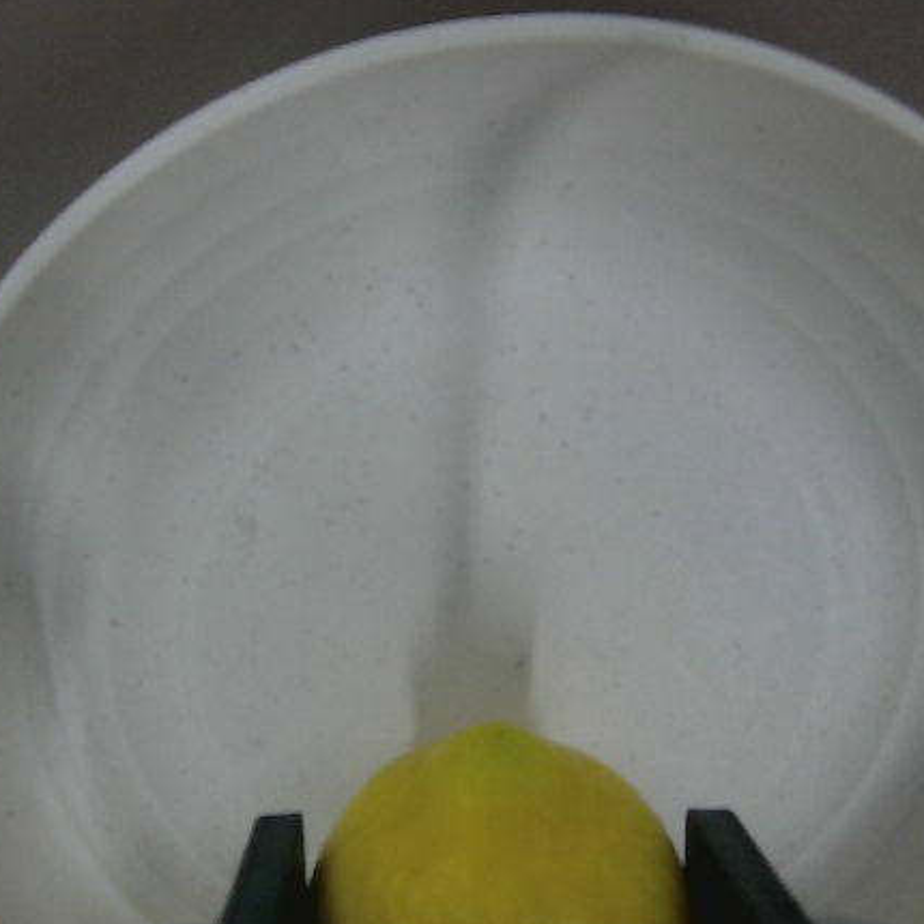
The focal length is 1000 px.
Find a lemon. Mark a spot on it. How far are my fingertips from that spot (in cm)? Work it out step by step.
Where the fingertips would meet: pixel (492, 862), depth ≈ 16.0 cm
Lemon: pixel (497, 879), depth ≈ 12.5 cm
Ahead = object depth − fingertip depth = 12.5 − 16.0 = -3.5 cm
Right of the fingertips ≈ -0.2 cm
Down from the fingertips ≈ -1.0 cm
Distance = √(ahead² + right² + down²) = √((-3.5)² + (-0.2)² + (-1.0)²) = 3.6 cm
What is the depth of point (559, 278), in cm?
15.6
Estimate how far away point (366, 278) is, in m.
0.15
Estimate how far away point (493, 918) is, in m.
0.12
